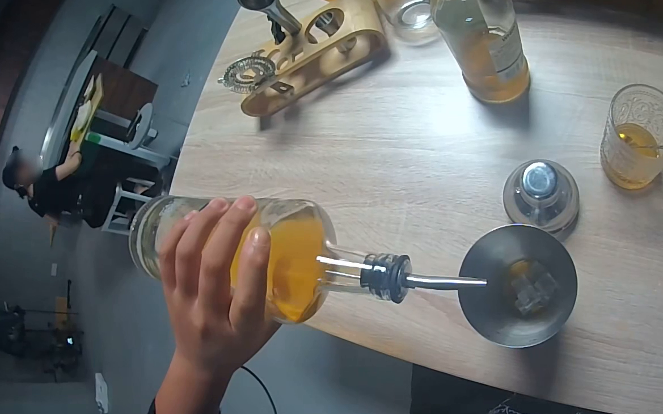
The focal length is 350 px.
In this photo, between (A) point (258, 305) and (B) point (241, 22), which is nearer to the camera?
(A) point (258, 305)

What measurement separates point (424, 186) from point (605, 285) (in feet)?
0.81

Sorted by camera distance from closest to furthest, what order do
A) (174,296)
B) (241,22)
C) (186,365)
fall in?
(174,296) < (186,365) < (241,22)

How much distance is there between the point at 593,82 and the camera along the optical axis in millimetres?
317

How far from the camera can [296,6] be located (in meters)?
0.68

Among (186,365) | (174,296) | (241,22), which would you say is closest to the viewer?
(174,296)

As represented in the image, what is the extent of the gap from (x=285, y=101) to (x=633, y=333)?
0.61m

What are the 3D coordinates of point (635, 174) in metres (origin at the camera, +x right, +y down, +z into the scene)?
(0.288, -0.043, 0.240)

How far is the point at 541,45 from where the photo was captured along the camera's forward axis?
0.37 m

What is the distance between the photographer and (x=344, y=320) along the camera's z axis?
17.47 inches

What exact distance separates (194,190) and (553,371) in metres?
0.70

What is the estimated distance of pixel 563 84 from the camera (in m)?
0.34

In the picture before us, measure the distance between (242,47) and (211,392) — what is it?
75.3 cm

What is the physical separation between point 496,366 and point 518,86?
13.18 inches

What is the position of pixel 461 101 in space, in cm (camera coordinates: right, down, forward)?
(16.5, -14.3, 42.1)

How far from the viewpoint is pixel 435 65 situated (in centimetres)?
45.6

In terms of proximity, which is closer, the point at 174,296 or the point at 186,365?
the point at 174,296

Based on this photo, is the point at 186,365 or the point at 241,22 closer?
the point at 186,365

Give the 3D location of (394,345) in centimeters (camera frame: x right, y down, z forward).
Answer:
(7.4, 17.0, 39.7)

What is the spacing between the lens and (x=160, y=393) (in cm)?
26.4

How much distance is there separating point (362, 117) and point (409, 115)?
0.07 meters

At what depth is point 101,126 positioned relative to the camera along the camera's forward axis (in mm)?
1828

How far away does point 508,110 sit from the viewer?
0.38m
